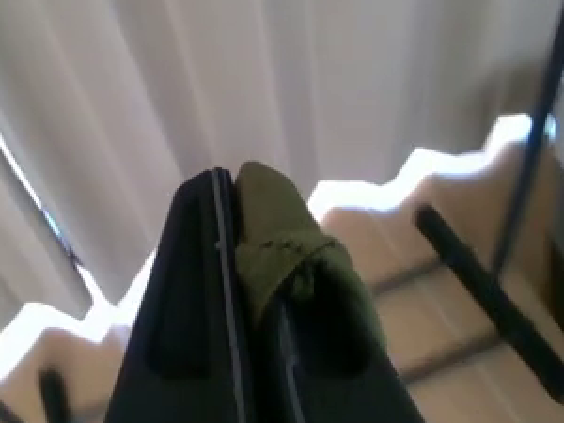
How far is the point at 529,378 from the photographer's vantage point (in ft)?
3.24

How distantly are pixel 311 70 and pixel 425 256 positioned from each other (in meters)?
0.41

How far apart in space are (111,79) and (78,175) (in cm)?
16.5

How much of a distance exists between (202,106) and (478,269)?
540 millimetres

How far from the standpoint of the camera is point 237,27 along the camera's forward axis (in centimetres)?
81.0

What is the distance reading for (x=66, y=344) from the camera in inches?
41.53

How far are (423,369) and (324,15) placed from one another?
0.56m

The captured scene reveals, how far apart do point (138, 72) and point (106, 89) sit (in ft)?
0.16

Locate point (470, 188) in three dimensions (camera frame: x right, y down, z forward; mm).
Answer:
(339, -42, 1202)

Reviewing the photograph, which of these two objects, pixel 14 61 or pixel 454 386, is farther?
pixel 454 386

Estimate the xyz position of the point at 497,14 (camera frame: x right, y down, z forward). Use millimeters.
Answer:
(316, -297, 986)

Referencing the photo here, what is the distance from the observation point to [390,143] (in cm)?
110.4

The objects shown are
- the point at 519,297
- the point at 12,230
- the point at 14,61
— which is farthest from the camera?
the point at 519,297

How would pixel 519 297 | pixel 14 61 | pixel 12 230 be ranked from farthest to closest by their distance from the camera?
1. pixel 519 297
2. pixel 12 230
3. pixel 14 61

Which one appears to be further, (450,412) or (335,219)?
(335,219)

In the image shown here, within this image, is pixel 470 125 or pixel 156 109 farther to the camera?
pixel 470 125

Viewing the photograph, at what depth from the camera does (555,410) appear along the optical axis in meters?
0.95

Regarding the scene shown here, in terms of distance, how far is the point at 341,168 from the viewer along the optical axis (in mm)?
1114

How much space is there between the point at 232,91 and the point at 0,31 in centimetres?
33.0

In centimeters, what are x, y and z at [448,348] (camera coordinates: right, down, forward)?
(25.7, 21.8, 102.6)

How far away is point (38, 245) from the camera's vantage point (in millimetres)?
898

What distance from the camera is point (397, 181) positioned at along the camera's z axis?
119.5cm

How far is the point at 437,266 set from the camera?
1.11 meters
